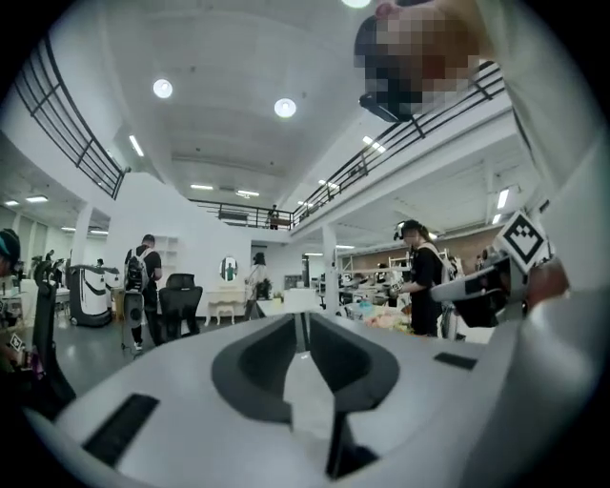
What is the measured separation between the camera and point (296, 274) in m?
6.81

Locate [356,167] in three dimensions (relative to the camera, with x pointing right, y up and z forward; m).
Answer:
(1.404, 1.951, 3.269)

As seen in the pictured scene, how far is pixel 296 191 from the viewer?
702.2 cm

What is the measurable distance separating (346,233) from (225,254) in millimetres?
4025

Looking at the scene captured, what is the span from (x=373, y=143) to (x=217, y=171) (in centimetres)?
664.5

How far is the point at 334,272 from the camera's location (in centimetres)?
335.7

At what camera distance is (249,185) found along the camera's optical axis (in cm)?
718.7

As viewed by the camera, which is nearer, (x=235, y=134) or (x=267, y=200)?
(x=235, y=134)

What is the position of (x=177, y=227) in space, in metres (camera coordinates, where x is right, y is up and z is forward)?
(-2.857, 0.380, 2.696)

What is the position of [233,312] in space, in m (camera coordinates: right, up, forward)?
(-1.495, -1.494, 2.781)

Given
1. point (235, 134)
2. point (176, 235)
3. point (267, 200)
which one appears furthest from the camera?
point (267, 200)

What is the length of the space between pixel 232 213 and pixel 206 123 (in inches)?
137.08

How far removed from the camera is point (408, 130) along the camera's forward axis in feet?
6.03

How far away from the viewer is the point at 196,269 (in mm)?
2780

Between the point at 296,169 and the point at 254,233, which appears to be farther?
the point at 296,169

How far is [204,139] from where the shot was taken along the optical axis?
13.534 feet

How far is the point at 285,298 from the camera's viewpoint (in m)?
1.65

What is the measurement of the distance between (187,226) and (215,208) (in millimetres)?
2364

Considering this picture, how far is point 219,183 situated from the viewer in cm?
674.4

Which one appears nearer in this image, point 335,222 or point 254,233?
point 335,222

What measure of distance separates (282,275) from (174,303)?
536.1 cm

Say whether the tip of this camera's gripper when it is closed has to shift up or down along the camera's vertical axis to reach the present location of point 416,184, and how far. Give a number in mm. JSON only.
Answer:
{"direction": "up", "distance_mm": 990}

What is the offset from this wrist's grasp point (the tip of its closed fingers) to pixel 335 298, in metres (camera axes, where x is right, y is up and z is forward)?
(0.785, -1.264, 3.141)

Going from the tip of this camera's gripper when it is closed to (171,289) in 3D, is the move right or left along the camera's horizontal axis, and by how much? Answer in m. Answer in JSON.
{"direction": "left", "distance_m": 1.293}

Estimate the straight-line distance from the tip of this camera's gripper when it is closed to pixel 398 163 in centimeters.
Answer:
258.9

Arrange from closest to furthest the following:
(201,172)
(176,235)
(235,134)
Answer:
(176,235) < (235,134) < (201,172)

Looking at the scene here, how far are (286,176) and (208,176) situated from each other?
4.00 meters
